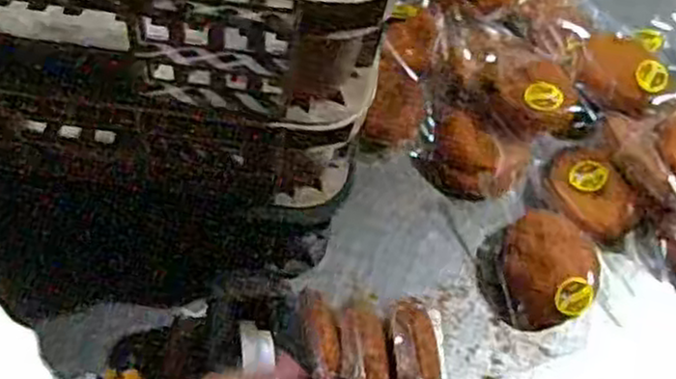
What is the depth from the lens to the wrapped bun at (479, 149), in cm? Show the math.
Edges: (426, 134), (514, 186)
True span across the line of sight ≈ 10.6 cm
Apparent span = √((514 - 426)² + (186 - 134)²) = 102 px
Focal length ≈ 750 px
Distance from the camera = focal length × true span / apparent span = 750 × 10.6 / 102 = 77.9 cm
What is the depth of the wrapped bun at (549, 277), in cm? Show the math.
Edges: (541, 209), (541, 331)
True span across the line of sight ≈ 11.6 cm
Apparent span = 331 - 209 = 122 px
Distance from the camera = focal length × true span / apparent span = 750 × 11.6 / 122 = 71.3 cm
